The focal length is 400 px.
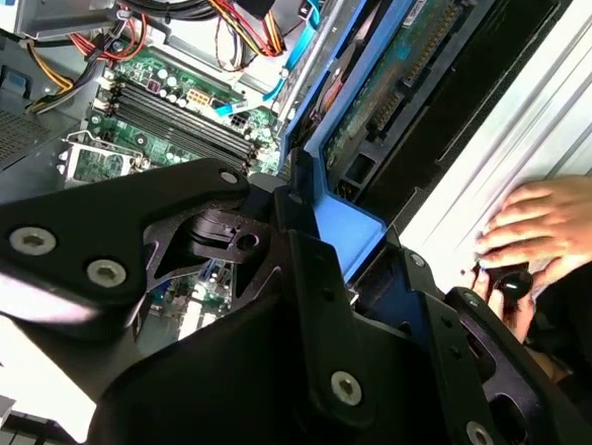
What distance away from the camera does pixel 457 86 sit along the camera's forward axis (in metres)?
0.12

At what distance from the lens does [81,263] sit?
0.07 metres

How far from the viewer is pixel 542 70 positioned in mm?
384

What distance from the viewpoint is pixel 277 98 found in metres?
0.33

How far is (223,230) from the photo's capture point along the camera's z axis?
107 mm

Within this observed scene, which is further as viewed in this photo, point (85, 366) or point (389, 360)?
point (389, 360)

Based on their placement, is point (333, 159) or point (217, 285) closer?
point (333, 159)

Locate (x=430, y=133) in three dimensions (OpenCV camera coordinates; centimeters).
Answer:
(4.3, -2.8, 12.7)

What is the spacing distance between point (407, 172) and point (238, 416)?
0.320 ft

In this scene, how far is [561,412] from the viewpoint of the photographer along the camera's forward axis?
0.09 meters

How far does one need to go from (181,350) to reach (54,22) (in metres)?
0.26

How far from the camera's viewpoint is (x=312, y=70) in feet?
0.79

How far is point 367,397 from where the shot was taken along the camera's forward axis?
0.215 feet

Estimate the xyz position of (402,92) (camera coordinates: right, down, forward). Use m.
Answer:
(0.033, -0.041, 0.125)

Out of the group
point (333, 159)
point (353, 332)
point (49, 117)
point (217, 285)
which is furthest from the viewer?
point (217, 285)

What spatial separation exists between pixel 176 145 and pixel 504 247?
0.37 meters

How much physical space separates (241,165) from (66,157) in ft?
0.53

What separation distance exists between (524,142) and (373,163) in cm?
36.6

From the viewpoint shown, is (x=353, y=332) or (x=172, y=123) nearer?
(x=353, y=332)

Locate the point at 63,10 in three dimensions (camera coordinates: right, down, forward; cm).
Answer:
(-14.6, -13.3, 25.2)

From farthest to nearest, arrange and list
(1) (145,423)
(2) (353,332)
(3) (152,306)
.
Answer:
(3) (152,306) → (2) (353,332) → (1) (145,423)

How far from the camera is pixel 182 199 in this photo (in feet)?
0.30

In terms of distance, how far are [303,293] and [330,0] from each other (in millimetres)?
270
